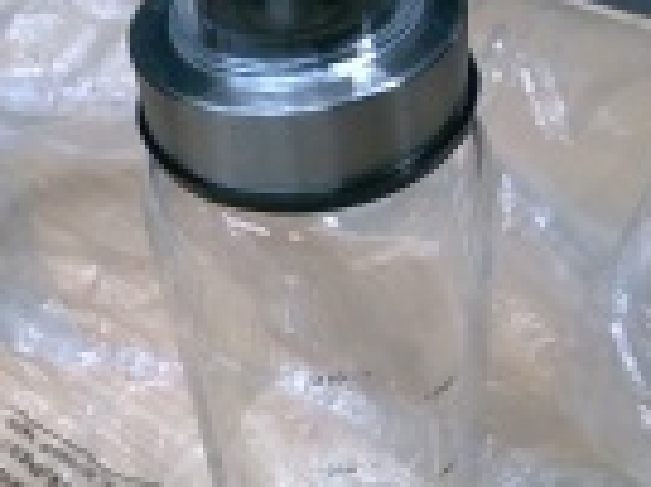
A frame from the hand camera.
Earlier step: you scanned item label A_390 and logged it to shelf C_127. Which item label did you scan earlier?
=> I scanned item label A_390.
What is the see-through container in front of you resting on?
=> Crumpled clear plastic
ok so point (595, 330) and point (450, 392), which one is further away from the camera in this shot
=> point (595, 330)
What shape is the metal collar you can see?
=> A round ring
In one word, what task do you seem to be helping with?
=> Unpacking
